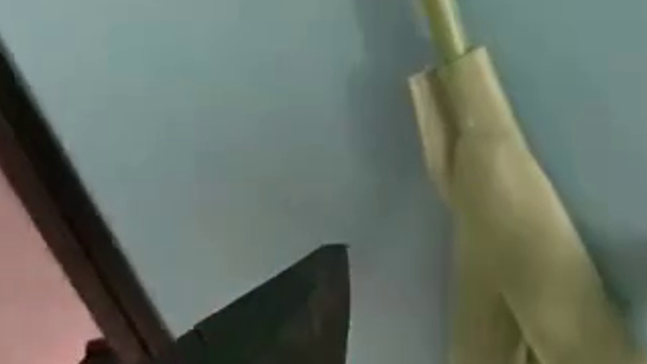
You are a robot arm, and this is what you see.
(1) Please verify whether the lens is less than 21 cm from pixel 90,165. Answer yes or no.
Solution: Yes.
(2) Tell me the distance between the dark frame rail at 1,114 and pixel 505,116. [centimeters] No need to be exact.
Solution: 8
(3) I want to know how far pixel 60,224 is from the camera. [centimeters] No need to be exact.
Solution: 13
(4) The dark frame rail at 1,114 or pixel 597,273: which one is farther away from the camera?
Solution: dark frame rail at 1,114
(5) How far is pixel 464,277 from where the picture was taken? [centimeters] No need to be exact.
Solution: 11
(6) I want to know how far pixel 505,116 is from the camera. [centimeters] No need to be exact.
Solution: 9
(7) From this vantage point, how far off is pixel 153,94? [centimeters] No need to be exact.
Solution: 11
